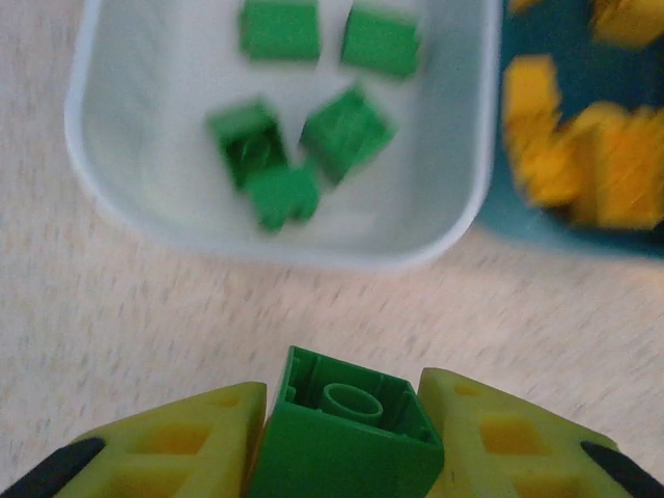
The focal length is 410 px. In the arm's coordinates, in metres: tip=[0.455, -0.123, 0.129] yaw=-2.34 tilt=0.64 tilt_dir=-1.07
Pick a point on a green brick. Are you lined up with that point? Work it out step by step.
Green brick: at (348, 448)
Where the gripper would land if lowered straight down: (337, 396)
Error right in the picture: about -0.005 m (measured parallel to the ground, though from here the point appears right of the landing spot)
Error up in the picture: about -0.002 m
Picture right, in the arm's axes = (cos(yaw), sin(yaw)) = (cos(-2.34), sin(-2.34)) = (-0.696, -0.718)
Picture up, in the arm's axes = (-sin(yaw), cos(yaw)) = (0.718, -0.696)
Move = error right * picture right + error up * picture up = -0.005 * (-0.696, -0.718) + (-0.002) * (0.718, -0.696) = (0.002, 0.005) m
Target = tip + move = (0.455, -0.123) + (0.002, 0.005) = (0.457, -0.118) m
Length of the move = sqrt(0.002^2 + 0.005^2) = 0.005 m
Lined up (within 0.02 m)? 0.005 < 0.02, so yes
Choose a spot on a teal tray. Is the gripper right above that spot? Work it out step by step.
Teal tray: at (550, 230)
Where the gripper would land if lowered straight down: (337, 396)
Error right in the picture: about 0.110 m
Error up in the picture: about 0.053 m
Picture right, in the arm's axes = (cos(yaw), sin(yaw)) = (cos(-2.34), sin(-2.34)) = (-0.696, -0.718)
Picture up, in the arm's axes = (-sin(yaw), cos(yaw)) = (0.718, -0.696)
Move = error right * picture right + error up * picture up = 0.110 * (-0.696, -0.718) + 0.053 * (0.718, -0.696) = (-0.039, -0.116) m
Target = tip + move = (0.455, -0.123) + (-0.039, -0.116) = (0.416, -0.239) m
Length of the move = sqrt((-0.039)^2 + (-0.116)^2) = 0.122 m
Lined up (within 0.02 m)? 0.122 >= 0.02, so no
